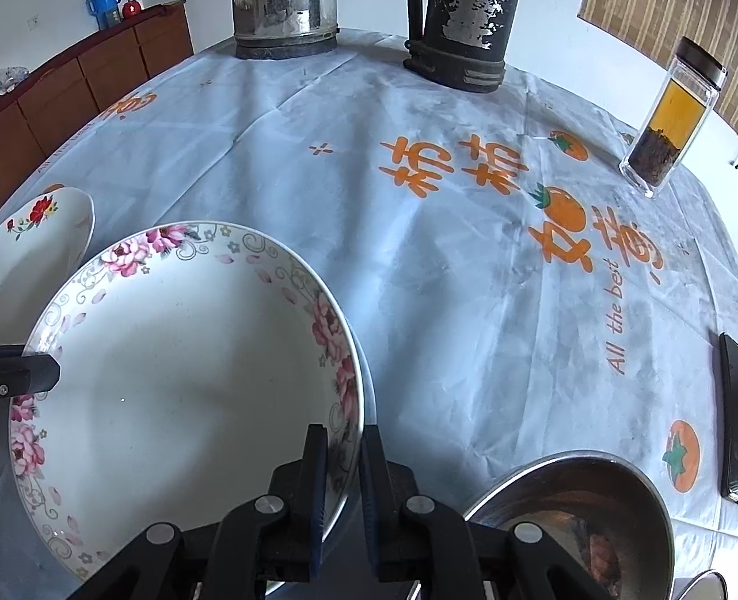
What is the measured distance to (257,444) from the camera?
136mm

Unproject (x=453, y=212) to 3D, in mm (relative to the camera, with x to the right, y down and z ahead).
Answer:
(61, -64, 244)

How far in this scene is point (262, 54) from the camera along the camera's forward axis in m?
0.406

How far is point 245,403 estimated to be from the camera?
0.478 ft

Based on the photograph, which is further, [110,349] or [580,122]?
[580,122]

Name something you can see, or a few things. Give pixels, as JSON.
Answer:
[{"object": "steel bowl", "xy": [577, 512]}]

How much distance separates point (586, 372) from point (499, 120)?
0.291 metres

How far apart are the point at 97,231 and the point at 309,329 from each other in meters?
0.213

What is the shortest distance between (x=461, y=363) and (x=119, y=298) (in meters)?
0.185

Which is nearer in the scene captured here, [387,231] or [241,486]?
[241,486]

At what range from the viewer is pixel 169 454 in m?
0.133

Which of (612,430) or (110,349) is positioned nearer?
(110,349)

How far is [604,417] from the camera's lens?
17.1 cm

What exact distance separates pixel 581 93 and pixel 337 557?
2.633 ft

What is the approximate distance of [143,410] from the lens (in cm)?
14.1

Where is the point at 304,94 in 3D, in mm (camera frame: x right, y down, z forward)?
(-65, -229, 337)

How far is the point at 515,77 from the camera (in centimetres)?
45.7

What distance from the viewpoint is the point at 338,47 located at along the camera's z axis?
45.0 cm
